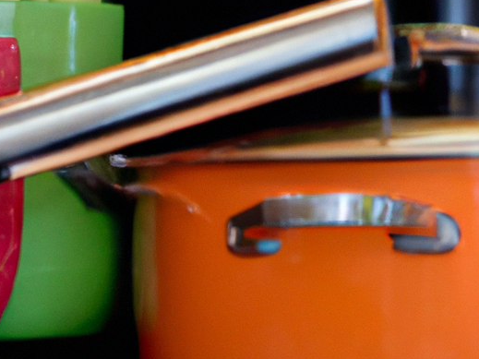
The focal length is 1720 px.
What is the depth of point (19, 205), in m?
0.747
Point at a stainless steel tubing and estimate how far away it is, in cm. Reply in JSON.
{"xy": [130, 101], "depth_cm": 59.3}
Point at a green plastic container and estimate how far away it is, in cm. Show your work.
Pixel: (49, 201)
Edges: (54, 5), (64, 334)
Size in pixels = sqrt((64 - 54)^2 + (334 - 5)^2) = 329 px
True size: about 14.8 cm
Distance = focal length * true size / size in pixels = 1720 * 14.8 / 329 = 77.4 cm
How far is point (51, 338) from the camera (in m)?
0.783
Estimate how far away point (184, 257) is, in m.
0.759
